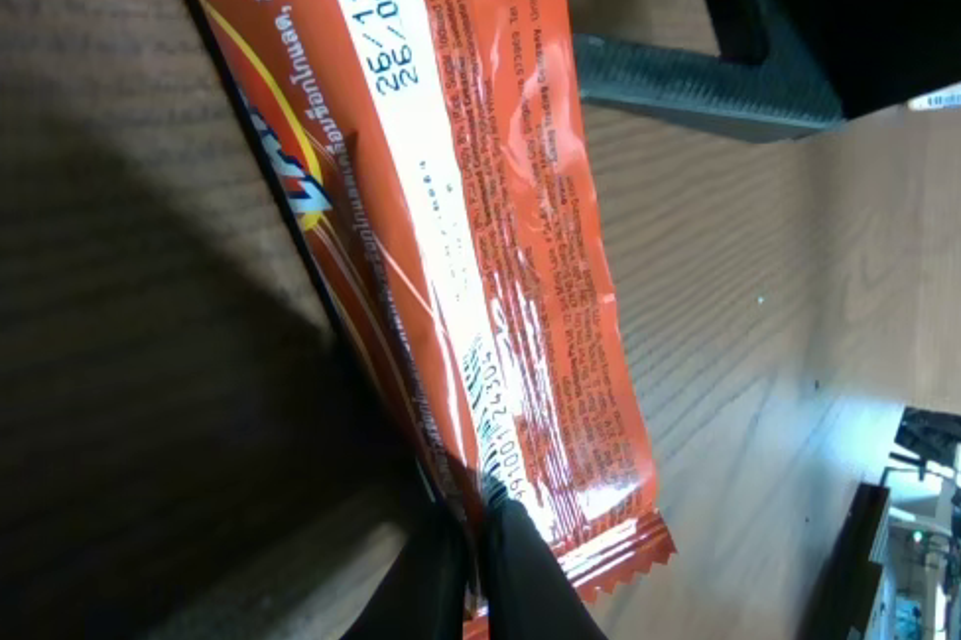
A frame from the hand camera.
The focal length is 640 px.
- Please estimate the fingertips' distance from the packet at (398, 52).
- Approx. 67 mm.
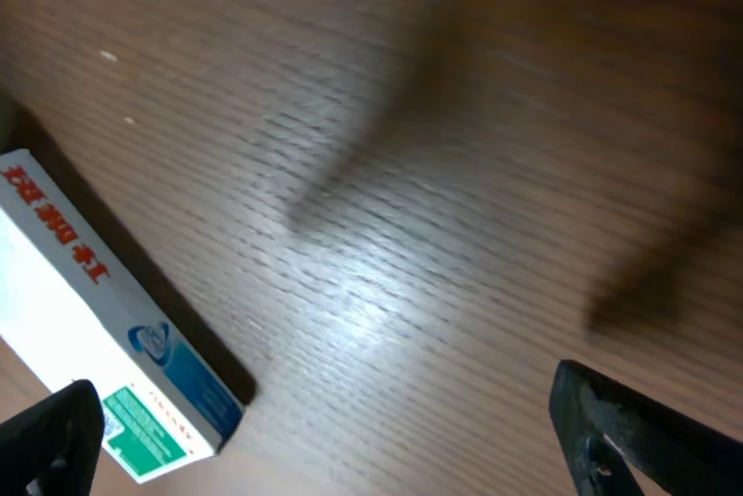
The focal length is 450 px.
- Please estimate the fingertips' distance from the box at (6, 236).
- Approx. 118 mm.
